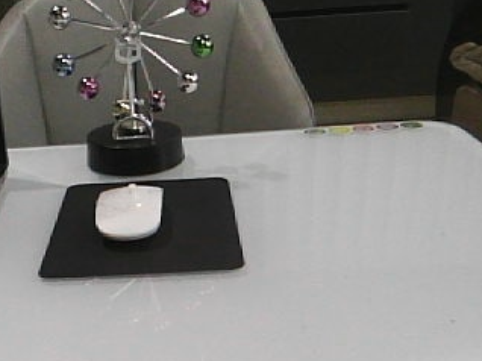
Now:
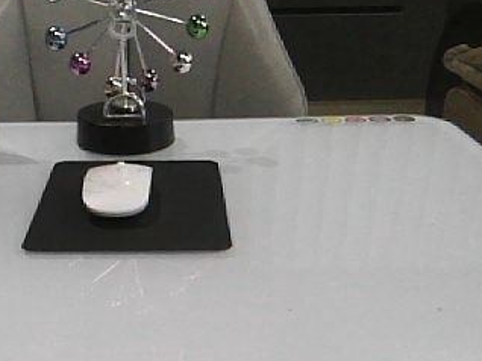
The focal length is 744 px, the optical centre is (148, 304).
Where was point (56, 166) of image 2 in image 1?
[69, 190]
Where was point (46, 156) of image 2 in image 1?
[58, 180]
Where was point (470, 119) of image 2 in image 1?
[480, 116]
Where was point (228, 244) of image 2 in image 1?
[240, 263]
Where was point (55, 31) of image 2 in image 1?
[62, 58]
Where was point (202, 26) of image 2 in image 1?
[206, 46]
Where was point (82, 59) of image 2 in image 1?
[90, 84]
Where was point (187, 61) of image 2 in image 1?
[193, 80]
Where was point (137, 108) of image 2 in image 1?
[145, 129]
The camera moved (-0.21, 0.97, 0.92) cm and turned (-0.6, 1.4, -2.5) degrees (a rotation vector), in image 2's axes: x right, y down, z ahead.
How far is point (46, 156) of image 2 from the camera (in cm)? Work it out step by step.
In image 1: (58, 180)
Lens distortion: small
Corrected for the turn = (58, 180) rotated by (0.6, -1.4, 2.5) degrees = (45, 167)
Parallax in y = 167 - 156 = 11 px
Pixels from centre = 167 - 304 = -137 px
Depth = (focal length * move down - pixels from centre * move ahead) / parallax = (744 * 0.97 - (-137) * 0.92) / 11 = (721.68 - (-126.04)) / 11 = 847.72 / 11 = 77.1 cm
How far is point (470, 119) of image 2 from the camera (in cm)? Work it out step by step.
In image 1: (480, 116)
Lens distortion: small
Corrected for the turn = (480, 116) rotated by (0.6, -1.4, 2.5) degrees = (467, 124)
Parallax in y = 124 - 119 = 5 px, too small to triangulate
Estimated depth: about 154.1 cm
